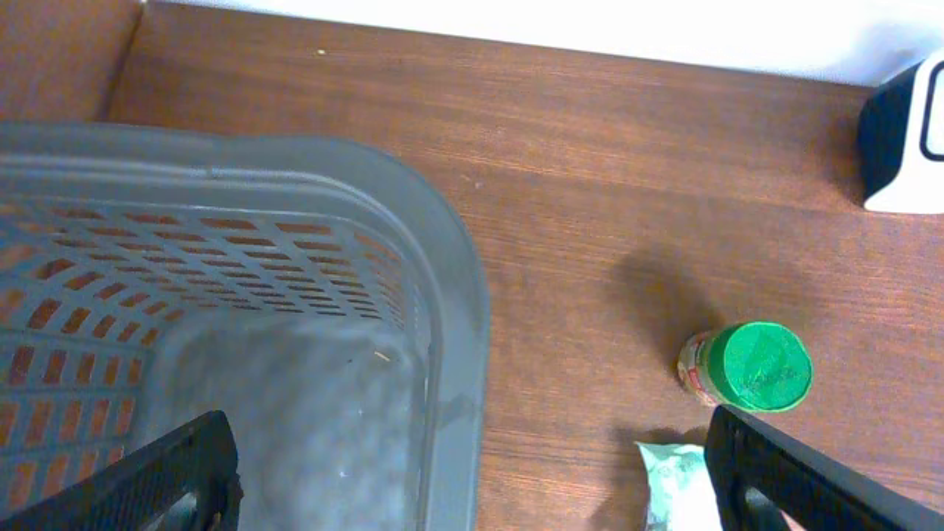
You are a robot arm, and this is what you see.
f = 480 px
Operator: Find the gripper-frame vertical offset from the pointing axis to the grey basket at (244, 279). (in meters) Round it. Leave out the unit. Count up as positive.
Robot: -0.08
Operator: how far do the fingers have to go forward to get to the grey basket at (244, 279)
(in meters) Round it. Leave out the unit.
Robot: 0.21
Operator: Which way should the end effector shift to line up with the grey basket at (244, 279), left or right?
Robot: left
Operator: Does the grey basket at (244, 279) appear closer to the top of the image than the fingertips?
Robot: yes
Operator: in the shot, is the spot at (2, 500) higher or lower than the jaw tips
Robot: lower
